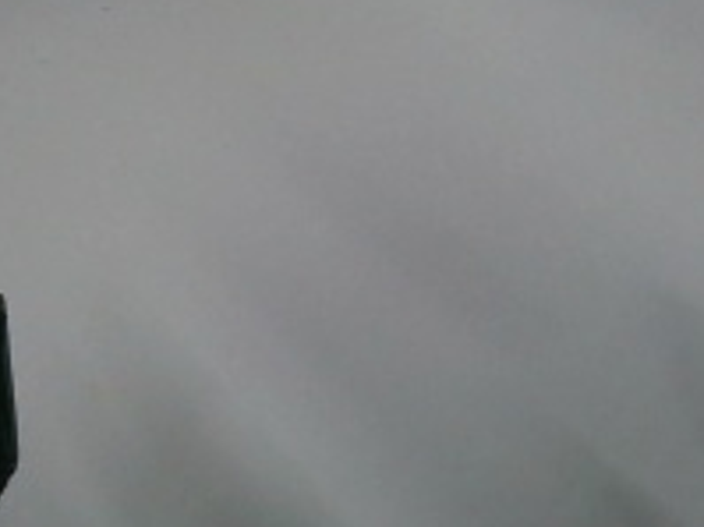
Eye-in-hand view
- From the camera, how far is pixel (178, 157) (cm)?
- Maybe 16.3 centimetres.
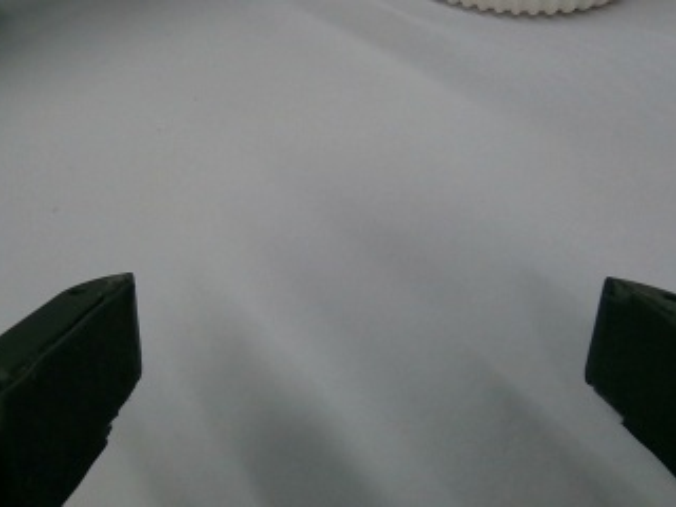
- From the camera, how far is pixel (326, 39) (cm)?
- Maybe 20.9 centimetres.
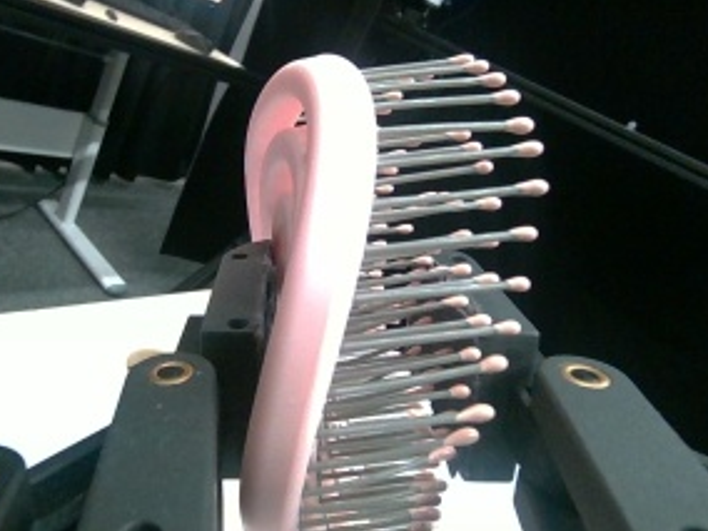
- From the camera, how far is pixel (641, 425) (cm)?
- Maybe 6.7 centimetres.
